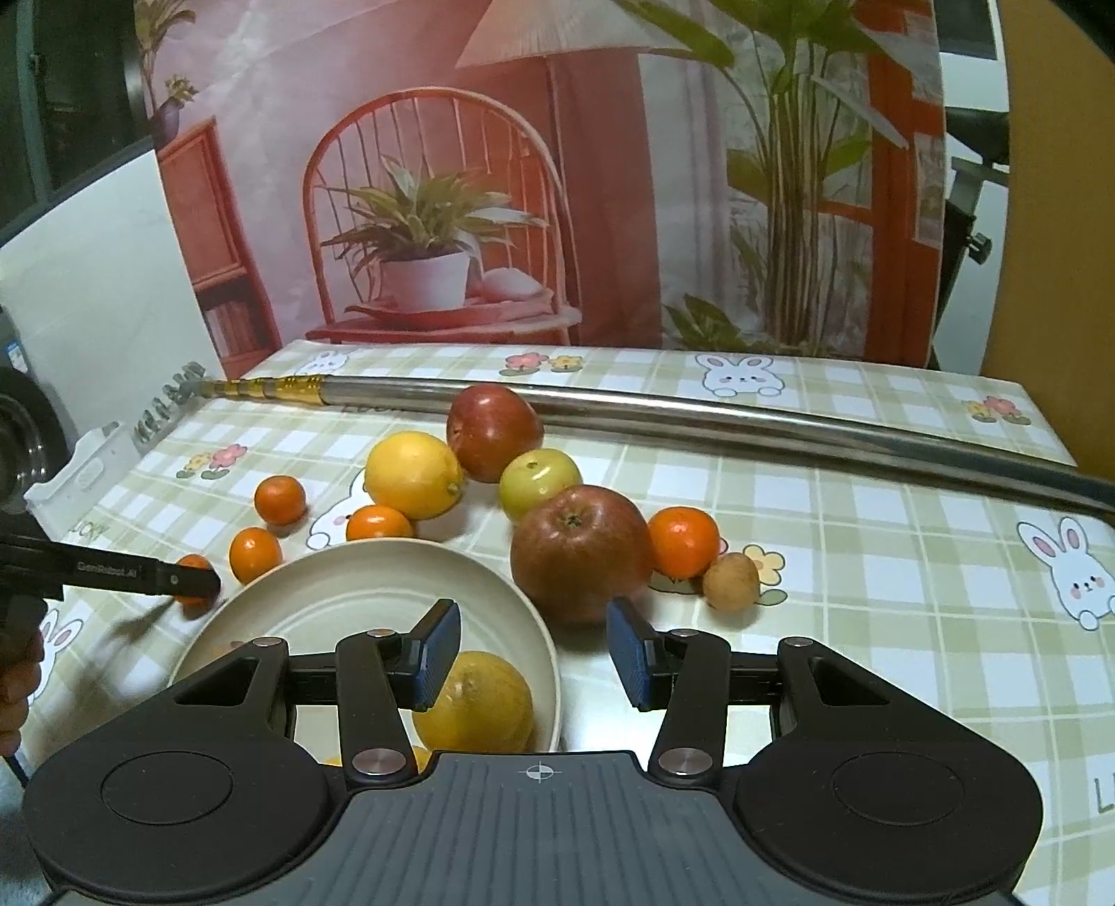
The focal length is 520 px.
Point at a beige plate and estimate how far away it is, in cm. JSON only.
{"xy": [327, 596], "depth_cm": 26.7}
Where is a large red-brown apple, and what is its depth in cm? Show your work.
Pixel: (582, 548)
Endpoints: (527, 596), (637, 509)
Span in pixels = √((637 - 527)² + (596 - 509)²) = 140 px
Actual span ≈ 6.2 cm
Distance = focal length × actual span / span in pixels = 520 × 6.2 / 140 = 23.0 cm
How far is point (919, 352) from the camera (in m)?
0.548
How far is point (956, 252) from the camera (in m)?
0.604
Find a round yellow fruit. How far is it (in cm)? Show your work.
Pixel: (412, 473)
Endpoints: (398, 510), (433, 436)
Span in pixels = √((433 - 398)² + (510 - 436)²) = 82 px
Actual span ≈ 4.8 cm
Distance = focal length × actual span / span in pixels = 520 × 4.8 / 82 = 30.4 cm
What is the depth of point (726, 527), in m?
0.283
